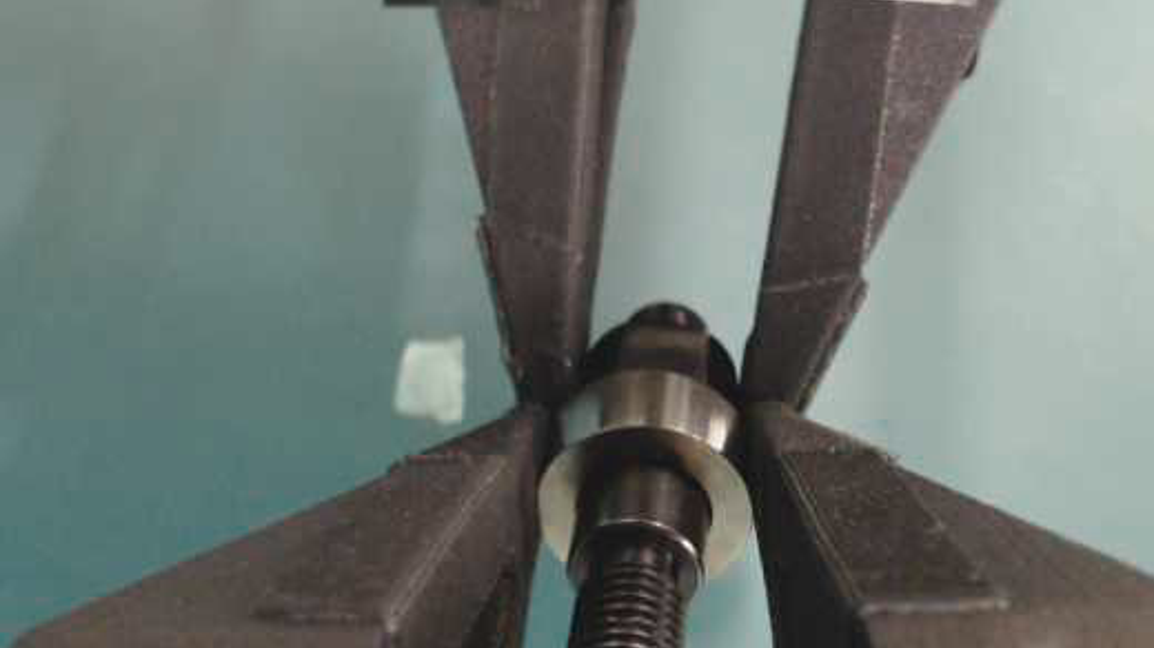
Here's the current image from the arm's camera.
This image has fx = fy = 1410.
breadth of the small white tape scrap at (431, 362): 0.4 in.
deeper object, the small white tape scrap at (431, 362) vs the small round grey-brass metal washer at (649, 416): The small white tape scrap.
